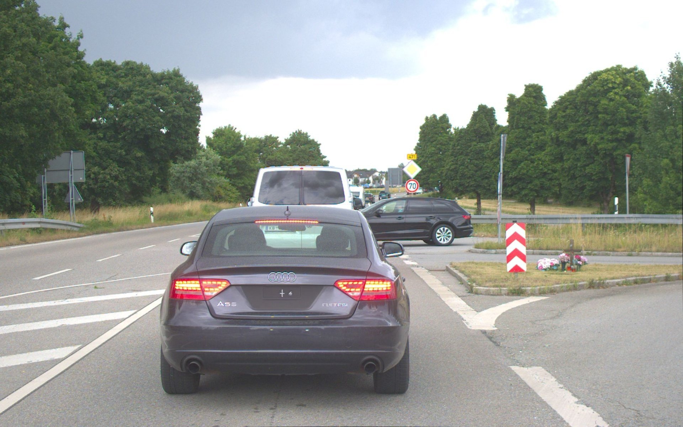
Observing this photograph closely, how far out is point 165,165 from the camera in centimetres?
7819

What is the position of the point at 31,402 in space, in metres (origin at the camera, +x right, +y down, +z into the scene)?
(-2.21, 1.38, 8.73)

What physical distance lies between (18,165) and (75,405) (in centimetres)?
4561

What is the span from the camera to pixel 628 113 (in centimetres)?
6952

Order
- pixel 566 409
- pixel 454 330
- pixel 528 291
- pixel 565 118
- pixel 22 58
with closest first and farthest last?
pixel 566 409 < pixel 454 330 < pixel 528 291 < pixel 22 58 < pixel 565 118

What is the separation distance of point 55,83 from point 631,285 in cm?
3081

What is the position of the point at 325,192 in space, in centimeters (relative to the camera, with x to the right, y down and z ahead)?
(-23, -28, 2033)

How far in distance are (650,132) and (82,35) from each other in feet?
96.4

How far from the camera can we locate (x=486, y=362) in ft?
35.9

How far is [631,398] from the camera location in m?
9.06

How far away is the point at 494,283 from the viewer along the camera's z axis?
1841 cm

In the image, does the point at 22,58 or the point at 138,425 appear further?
the point at 22,58

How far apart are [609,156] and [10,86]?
38.9 m

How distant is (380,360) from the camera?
8.04 meters

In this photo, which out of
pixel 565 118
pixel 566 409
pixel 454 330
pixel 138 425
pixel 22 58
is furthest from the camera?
pixel 565 118

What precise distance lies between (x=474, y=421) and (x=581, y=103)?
66.4 metres

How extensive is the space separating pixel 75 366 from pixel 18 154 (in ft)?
141

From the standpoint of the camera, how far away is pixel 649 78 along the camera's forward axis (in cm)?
7148

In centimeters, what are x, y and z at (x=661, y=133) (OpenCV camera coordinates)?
(1850, -433, 6999)

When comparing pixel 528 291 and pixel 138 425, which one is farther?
pixel 528 291

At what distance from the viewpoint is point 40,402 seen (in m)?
8.85

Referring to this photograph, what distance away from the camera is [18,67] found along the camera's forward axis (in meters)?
43.0

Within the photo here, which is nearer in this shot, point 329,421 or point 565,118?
point 329,421
